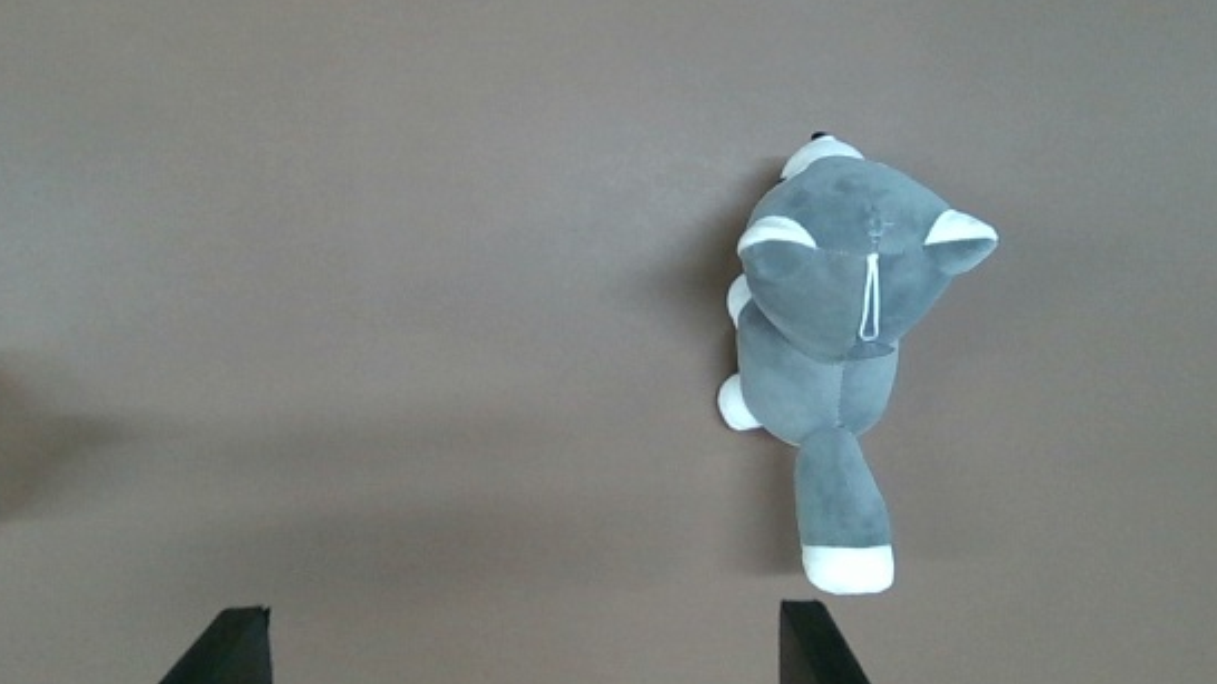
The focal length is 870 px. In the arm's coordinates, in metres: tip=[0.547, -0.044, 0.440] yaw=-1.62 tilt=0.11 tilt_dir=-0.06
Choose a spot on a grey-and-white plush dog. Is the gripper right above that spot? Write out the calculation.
Grey-and-white plush dog: pixel (834, 321)
Where the gripper would land: (561, 382)
Offset right in the image ≈ 0.153 m
Offset up in the image ≈ 0.045 m
Image right, in the arm's axes = (cos(yaw), sin(yaw)) = (cos(-1.62), sin(-1.62)) = (-0.049, -0.999)
Image up, in the arm's axes = (-sin(yaw), cos(yaw)) = (0.999, -0.049)
Move = offset right · image right + offset up · image up = 0.153 · (-0.049, -0.999) + 0.045 · (0.999, -0.049) = (0.037, -0.155) m
Goal = tip + move = (0.547, -0.044) + (0.037, -0.155) = (0.584, -0.199) m
Distance to move = √(0.037² + (-0.155)²) = 0.159 m
Lined up (within 0.02 m)? 0.159 ≥ 0.02, so no
